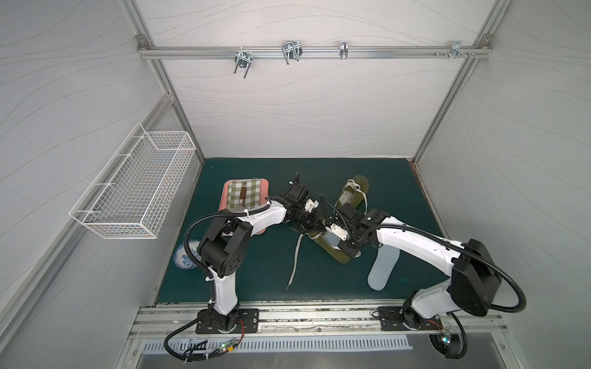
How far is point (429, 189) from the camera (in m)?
1.174
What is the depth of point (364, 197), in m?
1.041
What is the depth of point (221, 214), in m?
0.527
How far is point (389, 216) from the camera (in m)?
0.596
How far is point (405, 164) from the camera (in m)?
1.258
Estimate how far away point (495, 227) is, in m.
0.778
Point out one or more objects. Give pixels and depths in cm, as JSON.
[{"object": "white vent strip", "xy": [336, 344], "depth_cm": 71.3}]
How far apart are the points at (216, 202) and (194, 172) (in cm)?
28.2
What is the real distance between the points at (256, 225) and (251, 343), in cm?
43.7
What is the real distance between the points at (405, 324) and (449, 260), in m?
0.422
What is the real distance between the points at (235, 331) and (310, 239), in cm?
39.7
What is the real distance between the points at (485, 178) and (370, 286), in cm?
57.5
